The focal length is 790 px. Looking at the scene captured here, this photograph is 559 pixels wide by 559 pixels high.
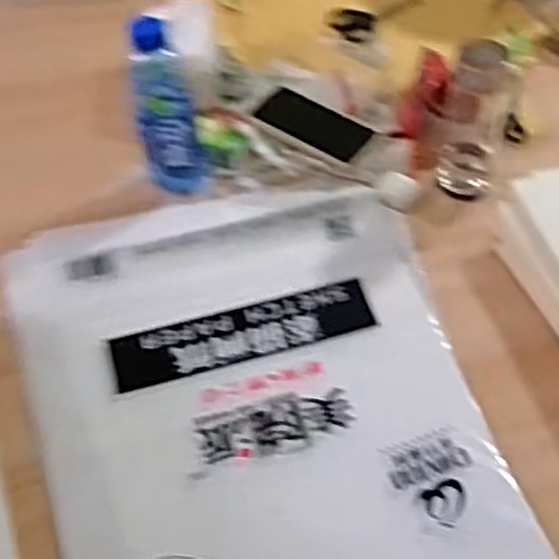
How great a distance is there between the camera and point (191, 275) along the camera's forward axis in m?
0.889

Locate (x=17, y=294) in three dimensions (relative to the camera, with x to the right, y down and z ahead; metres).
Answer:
(-0.272, 0.020, 0.896)

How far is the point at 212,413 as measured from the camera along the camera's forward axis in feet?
2.577

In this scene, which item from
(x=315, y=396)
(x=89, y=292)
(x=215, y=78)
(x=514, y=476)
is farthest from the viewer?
(x=215, y=78)

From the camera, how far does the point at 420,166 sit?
0.981 metres

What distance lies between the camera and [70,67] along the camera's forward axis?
1.135 m

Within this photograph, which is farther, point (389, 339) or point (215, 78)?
point (215, 78)

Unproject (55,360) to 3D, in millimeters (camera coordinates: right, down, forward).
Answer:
(-219, 84, 833)

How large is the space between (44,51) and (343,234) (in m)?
0.514

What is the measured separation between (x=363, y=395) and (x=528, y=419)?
167 millimetres

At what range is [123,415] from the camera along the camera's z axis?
0.794 metres

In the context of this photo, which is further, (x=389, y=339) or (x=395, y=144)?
(x=395, y=144)

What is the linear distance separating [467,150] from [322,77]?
242 millimetres

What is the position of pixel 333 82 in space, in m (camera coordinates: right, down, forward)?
(0.076, -0.258, 1.076)

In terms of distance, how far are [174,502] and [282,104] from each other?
545 mm

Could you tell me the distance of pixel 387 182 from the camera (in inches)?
38.12

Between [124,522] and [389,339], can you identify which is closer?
[124,522]

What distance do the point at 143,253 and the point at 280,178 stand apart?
0.631 ft

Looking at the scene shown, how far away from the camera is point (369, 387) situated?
79.2 cm

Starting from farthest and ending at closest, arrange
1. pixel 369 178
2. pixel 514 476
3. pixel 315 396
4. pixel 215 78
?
pixel 215 78
pixel 369 178
pixel 315 396
pixel 514 476

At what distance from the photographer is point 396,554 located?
2.221 feet

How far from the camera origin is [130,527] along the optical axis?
2.346 feet

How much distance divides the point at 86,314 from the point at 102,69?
1.339 feet
